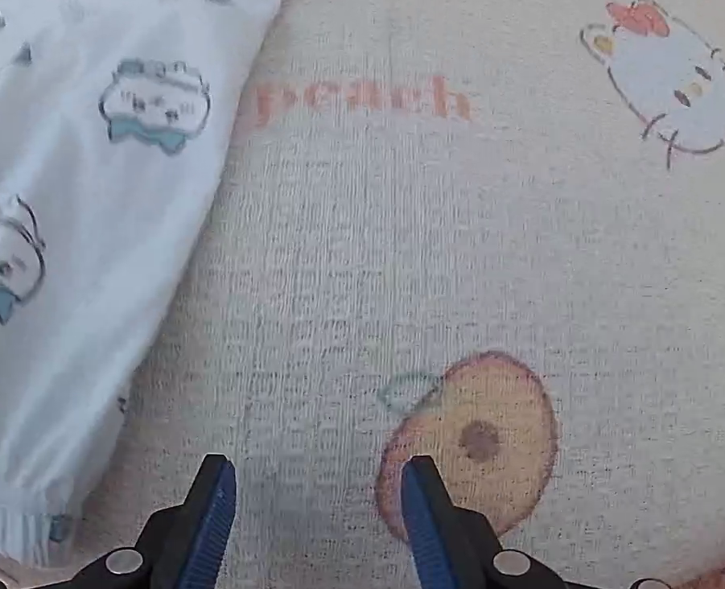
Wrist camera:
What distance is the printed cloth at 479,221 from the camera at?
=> Maybe 0.17 metres.
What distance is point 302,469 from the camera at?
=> Maybe 0.14 metres.
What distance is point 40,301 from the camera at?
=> Maybe 0.13 metres.
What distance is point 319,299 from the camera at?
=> Maybe 0.16 metres.
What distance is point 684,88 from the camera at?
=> Maybe 0.23 metres.
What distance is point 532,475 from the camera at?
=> Maybe 0.15 metres.
